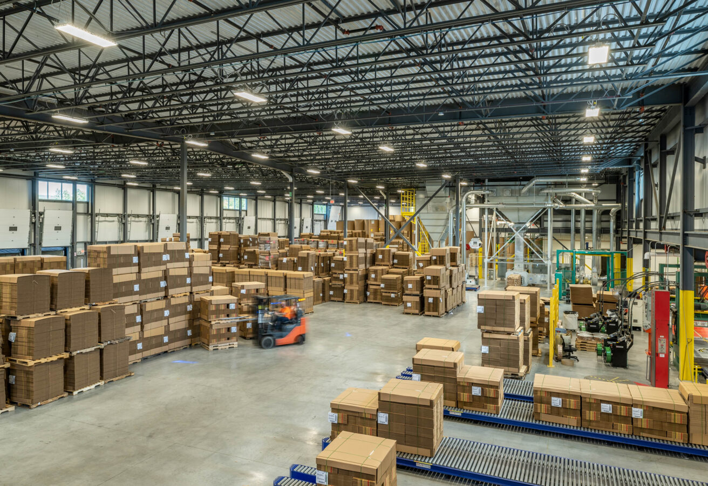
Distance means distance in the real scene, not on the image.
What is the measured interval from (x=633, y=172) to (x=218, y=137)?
1929 cm

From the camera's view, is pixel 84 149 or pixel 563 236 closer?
pixel 84 149

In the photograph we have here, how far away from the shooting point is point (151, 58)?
9.99 metres

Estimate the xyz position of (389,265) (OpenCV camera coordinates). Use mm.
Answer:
(1654, 1057, 19594)

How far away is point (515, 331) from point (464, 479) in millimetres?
4119

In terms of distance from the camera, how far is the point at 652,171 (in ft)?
49.2

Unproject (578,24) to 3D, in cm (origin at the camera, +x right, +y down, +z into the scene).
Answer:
(414, -403, 784)

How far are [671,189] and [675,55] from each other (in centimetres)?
408

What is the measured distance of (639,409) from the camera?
6.04 meters

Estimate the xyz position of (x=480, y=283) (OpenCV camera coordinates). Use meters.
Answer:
(7.56, 2.43, 25.39)

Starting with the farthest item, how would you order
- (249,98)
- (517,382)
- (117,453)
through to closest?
(249,98)
(517,382)
(117,453)

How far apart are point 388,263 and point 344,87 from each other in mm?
9683

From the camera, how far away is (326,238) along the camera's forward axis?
29875mm

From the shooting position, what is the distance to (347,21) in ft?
26.7

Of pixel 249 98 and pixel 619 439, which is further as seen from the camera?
pixel 249 98

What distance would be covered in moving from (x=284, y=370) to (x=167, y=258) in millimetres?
4406

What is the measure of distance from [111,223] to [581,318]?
31.1 metres

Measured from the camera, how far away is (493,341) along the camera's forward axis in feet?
29.1

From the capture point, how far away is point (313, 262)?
18391 mm

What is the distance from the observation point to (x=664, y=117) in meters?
12.5

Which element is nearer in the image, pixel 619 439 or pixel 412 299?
pixel 619 439

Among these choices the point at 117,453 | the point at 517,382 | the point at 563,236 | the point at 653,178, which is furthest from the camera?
the point at 563,236

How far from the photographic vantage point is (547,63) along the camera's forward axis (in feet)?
33.2
